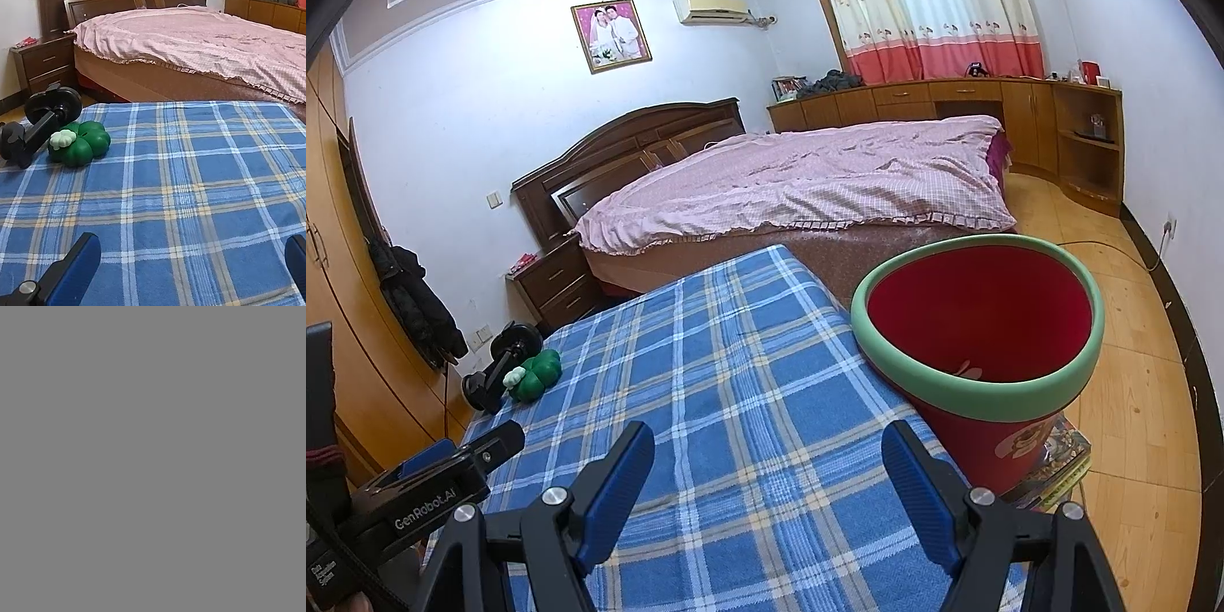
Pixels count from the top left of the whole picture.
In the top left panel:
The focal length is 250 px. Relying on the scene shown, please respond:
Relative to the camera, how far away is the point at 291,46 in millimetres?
1229

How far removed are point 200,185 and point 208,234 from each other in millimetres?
73

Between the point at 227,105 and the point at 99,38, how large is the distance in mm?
1347

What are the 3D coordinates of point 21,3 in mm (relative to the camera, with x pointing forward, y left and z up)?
(1478, 1096, 1179)

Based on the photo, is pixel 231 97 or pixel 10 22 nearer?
pixel 231 97

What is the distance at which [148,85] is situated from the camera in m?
1.23

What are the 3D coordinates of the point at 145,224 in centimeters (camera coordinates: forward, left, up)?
(25.5, 0.9, -7.6)

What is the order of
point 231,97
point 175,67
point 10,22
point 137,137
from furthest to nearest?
point 10,22 > point 175,67 > point 231,97 > point 137,137

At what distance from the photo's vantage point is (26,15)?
1567 millimetres

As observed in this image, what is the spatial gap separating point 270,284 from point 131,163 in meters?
0.23

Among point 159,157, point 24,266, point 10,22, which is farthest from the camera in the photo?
point 10,22

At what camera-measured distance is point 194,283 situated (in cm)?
19.6

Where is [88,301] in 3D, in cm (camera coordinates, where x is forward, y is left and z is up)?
(18.7, 6.3, -13.0)

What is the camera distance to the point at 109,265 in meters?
0.22

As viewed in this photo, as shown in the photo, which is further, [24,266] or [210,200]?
[210,200]

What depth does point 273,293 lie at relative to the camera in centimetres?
17.5

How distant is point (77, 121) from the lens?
438mm

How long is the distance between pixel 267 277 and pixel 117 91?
4.614ft

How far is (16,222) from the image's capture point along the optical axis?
10.27 inches

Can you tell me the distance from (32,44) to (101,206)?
175.3 centimetres

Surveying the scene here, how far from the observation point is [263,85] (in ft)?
2.65

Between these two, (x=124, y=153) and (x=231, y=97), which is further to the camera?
(x=231, y=97)

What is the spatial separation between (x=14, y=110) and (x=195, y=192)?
2015 mm
